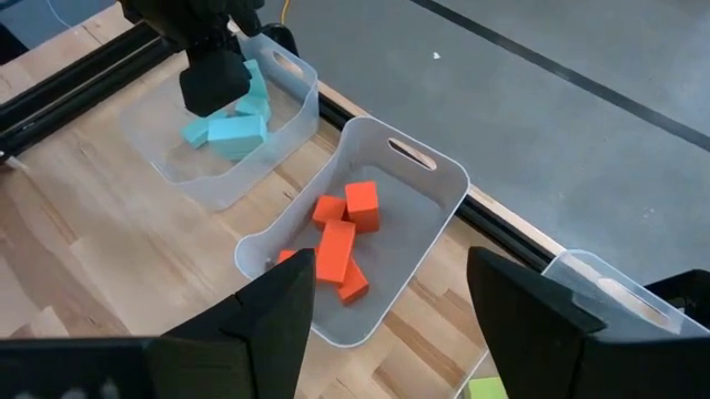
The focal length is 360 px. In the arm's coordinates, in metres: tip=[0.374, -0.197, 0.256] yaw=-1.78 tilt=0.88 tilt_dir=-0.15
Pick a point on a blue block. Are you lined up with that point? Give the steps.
Blue block: pixel (193, 132)
Going straight down, the gripper lands at: (393, 359)
Error right in the image ≈ -0.244 m
Error up in the image ≈ 0.265 m
Image right, in the arm's axes = (cos(yaw), sin(yaw)) = (cos(-1.78), sin(-1.78)) = (-0.208, -0.978)
Image up, in the arm's axes = (-sin(yaw), cos(yaw)) = (0.978, -0.208)
Move = error right · image right + error up · image up = -0.244 · (-0.208, -0.978) + 0.265 · (0.978, -0.208) = (0.310, 0.184) m
New position = tip + move = (0.374, -0.197) + (0.310, 0.184) = (0.684, -0.013) m
Distance to move = √(0.310² + 0.184²) = 0.360 m
Lined up (within 0.02 m)? 0.360 ≥ 0.02, so no
